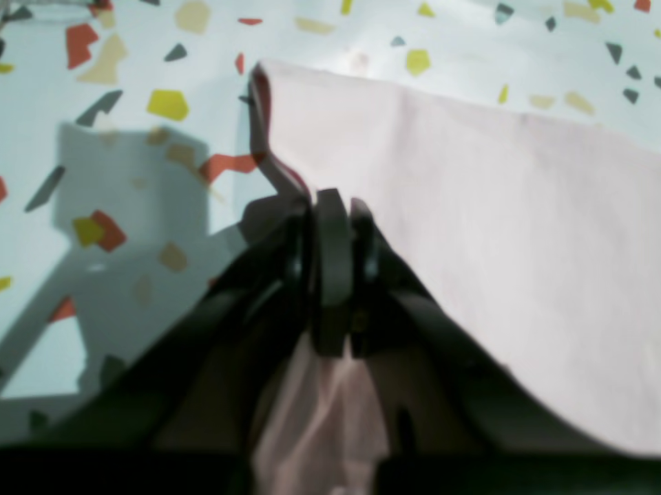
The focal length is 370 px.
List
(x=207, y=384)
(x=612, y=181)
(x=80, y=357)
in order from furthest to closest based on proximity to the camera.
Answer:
(x=612, y=181) → (x=80, y=357) → (x=207, y=384)

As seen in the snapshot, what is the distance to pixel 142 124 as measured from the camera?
115mm

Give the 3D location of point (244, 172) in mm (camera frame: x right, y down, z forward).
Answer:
(-27, -23, 117)

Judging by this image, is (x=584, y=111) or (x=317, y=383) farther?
(x=584, y=111)

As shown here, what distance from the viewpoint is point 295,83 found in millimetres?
122

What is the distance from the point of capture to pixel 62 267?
10.3 centimetres

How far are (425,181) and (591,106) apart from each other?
8.1cm

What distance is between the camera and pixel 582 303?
12.8cm

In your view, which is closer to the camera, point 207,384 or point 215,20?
point 207,384

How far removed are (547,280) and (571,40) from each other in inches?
3.93

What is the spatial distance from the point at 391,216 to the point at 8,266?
110mm

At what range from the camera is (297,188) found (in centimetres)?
11.7

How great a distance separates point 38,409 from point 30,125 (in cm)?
8.0

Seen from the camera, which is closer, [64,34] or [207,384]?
[207,384]

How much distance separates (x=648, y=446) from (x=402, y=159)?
0.410 feet

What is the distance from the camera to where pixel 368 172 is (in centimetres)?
11.9

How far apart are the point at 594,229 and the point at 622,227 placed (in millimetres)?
12

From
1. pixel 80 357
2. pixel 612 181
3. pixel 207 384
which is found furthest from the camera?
pixel 612 181

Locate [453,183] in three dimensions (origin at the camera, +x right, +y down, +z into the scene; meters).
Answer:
(0.041, -0.021, 0.125)

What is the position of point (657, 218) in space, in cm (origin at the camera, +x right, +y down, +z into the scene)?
(12.4, -1.1, 14.2)

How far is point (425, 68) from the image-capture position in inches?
5.34

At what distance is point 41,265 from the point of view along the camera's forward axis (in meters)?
0.10

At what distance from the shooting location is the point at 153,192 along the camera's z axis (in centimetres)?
11.1
